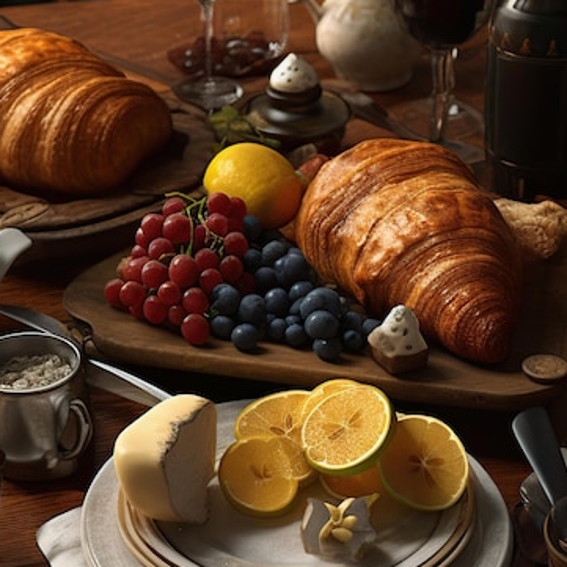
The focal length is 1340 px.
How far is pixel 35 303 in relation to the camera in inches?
59.9

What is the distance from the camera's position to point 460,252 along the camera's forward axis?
1.36 metres

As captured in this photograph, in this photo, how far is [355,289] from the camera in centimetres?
144

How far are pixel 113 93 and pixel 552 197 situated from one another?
0.56 metres

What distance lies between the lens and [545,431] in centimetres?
118

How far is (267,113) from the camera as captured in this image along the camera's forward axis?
1761 mm

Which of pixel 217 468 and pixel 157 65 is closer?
pixel 217 468

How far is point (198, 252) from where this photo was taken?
1429 millimetres

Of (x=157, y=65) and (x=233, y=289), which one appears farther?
(x=157, y=65)

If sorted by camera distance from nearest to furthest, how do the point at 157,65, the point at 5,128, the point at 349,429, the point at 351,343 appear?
the point at 349,429, the point at 351,343, the point at 5,128, the point at 157,65

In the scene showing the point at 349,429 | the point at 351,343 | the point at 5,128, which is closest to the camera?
the point at 349,429

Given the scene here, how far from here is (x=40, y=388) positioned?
3.91 feet

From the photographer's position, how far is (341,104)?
5.88 ft

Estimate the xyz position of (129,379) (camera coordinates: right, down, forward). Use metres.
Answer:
(-0.15, 0.10, 1.34)

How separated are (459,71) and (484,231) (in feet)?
2.43

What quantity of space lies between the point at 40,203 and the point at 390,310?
468mm

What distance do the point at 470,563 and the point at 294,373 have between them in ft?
1.05

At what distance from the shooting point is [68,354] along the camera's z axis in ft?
4.15

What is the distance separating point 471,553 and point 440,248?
388mm

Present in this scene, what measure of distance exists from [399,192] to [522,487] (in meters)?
0.39

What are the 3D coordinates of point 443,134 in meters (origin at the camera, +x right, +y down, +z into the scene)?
(0.22, -0.20, 1.83)

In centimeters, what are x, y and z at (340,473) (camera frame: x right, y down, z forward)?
(5, 16, 110)

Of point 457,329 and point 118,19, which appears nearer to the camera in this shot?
point 457,329
